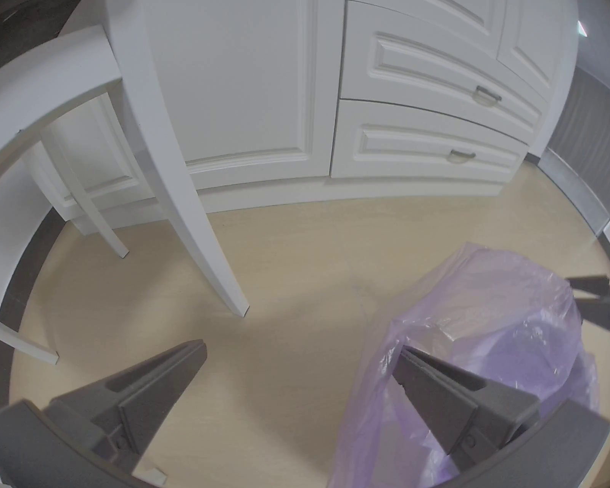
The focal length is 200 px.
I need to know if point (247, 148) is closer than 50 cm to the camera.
Yes
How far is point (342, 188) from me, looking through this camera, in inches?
The camera is 20.0 in from point (342, 188).
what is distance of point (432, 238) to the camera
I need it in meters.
Maybe 0.467 m.
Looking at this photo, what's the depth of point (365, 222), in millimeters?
493 mm or so.
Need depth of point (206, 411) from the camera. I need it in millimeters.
Roughly 222 mm from the viewpoint.
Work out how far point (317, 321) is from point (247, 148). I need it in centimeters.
~36.1 cm
